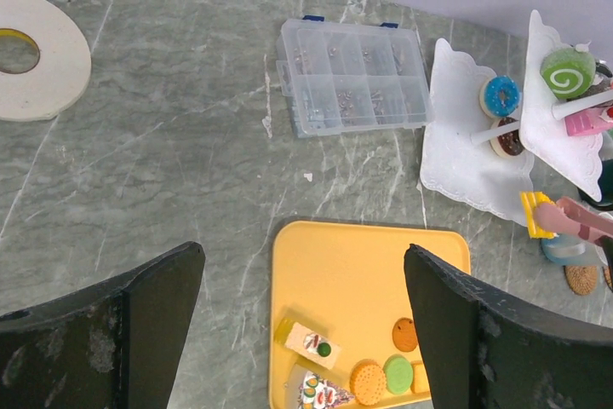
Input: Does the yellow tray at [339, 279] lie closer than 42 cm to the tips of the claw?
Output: Yes.
